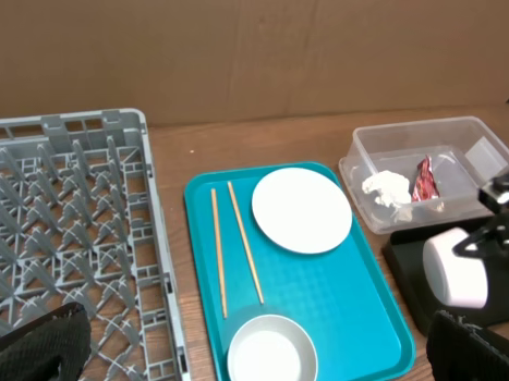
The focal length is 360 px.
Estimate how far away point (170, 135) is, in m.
0.742
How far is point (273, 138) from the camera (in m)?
0.778
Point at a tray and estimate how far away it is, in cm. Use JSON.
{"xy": [326, 289], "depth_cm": 58.4}
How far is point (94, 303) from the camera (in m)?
0.510
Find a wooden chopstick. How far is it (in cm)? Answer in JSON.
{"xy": [245, 243], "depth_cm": 61.1}
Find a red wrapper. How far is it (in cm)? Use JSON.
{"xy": [423, 186], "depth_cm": 70.9}
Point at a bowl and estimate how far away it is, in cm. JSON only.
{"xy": [273, 355], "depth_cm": 50.4}
